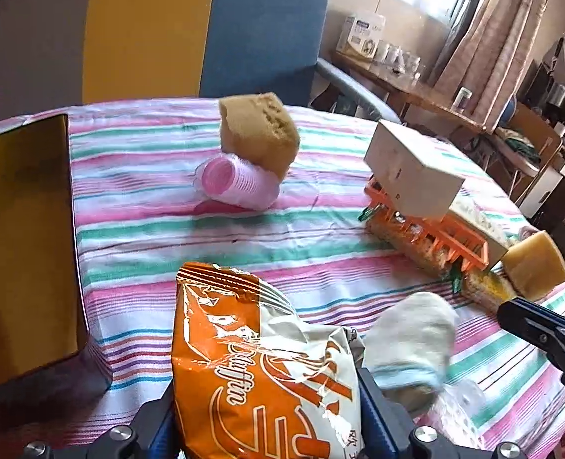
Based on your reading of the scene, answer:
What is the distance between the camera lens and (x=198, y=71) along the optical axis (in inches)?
32.52

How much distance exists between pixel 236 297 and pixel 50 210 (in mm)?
207

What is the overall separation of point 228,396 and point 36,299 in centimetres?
16.8

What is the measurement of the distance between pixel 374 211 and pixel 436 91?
4.533ft

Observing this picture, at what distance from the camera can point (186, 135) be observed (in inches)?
13.30

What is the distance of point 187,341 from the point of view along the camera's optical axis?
0.298 ft

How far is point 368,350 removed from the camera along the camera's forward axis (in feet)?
0.48

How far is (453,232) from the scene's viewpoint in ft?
0.90

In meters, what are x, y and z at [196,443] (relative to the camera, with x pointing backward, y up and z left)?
(-0.066, -0.057, 0.023)

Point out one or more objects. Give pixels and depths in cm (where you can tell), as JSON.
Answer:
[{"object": "pale rolled sock", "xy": [415, 342], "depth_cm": 14.4}, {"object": "bench", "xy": [149, 34]}, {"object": "tan sponge", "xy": [259, 130], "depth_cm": 23.9}, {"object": "cream carton", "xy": [413, 172], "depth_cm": 23.0}, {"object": "orange basket", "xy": [427, 230], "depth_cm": 25.1}, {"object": "pink hair roller", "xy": [234, 185], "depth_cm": 21.0}]

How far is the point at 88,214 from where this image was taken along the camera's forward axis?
217 millimetres

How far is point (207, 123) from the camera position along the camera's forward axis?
1.210 feet

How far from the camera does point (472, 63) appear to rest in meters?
1.18

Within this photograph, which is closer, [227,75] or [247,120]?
[247,120]

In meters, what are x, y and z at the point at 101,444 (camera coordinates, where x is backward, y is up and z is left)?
(-0.055, -0.053, 0.048)

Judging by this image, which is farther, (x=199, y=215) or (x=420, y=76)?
(x=420, y=76)

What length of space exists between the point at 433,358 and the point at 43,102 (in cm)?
109.6
